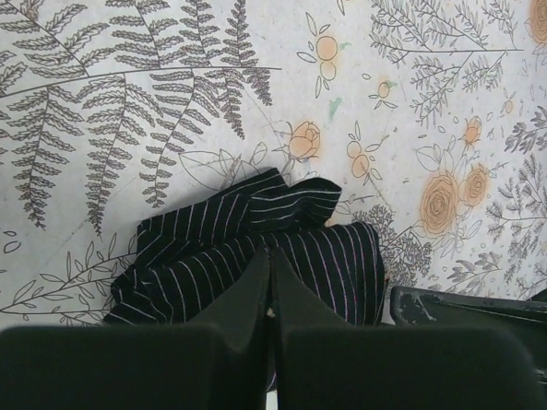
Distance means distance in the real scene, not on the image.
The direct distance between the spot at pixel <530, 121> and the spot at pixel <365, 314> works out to 23.8 cm.
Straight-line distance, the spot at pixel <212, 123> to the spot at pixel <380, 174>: 10.2 cm.
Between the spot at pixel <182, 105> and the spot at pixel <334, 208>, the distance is 8.3 cm.
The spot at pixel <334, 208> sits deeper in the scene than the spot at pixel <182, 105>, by 3.6 cm.
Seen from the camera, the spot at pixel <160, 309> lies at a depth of 14.2 cm.
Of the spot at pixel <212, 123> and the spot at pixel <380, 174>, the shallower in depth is the spot at pixel <212, 123>.
